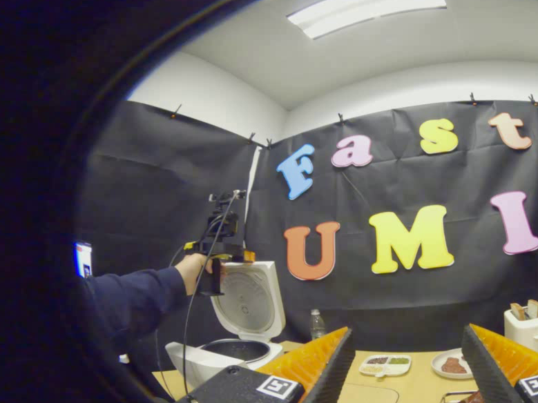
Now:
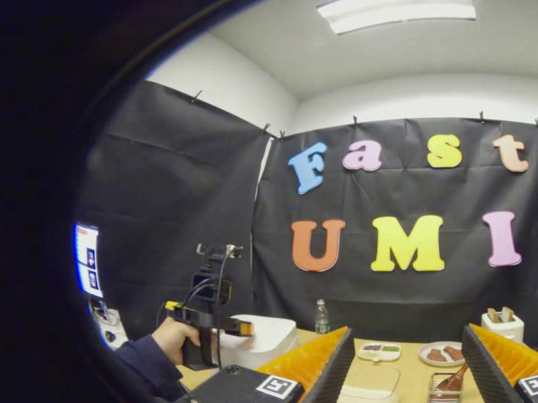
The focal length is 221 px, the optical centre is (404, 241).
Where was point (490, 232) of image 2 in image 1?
[501, 216]
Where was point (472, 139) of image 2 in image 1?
[466, 121]
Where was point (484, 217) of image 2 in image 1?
[492, 200]
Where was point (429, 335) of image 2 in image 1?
[445, 342]
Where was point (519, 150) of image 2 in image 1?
[518, 127]
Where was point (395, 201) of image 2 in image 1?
[391, 195]
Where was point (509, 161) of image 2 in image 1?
[510, 139]
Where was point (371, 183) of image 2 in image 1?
[363, 180]
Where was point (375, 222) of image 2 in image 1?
[372, 220]
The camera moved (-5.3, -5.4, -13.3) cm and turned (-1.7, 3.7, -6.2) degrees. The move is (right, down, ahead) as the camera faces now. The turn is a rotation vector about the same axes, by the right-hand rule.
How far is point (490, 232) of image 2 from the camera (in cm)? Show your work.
In image 1: (501, 216)
Lens distortion: too large to triangulate
Depth ≈ 105.8 cm
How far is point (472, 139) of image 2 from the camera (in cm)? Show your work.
In image 1: (466, 121)
Lens distortion: too large to triangulate
Depth ≈ 121.8 cm
